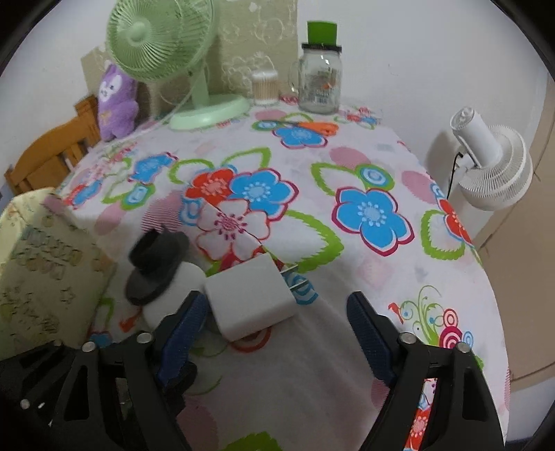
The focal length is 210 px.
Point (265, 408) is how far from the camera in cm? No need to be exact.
It's 10 centimeters away.
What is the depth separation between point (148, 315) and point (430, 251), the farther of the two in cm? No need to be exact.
4 centimeters more distance.
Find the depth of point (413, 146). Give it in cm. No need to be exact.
About 52 centimeters.
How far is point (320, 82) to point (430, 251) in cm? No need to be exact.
It's about 32 centimeters.
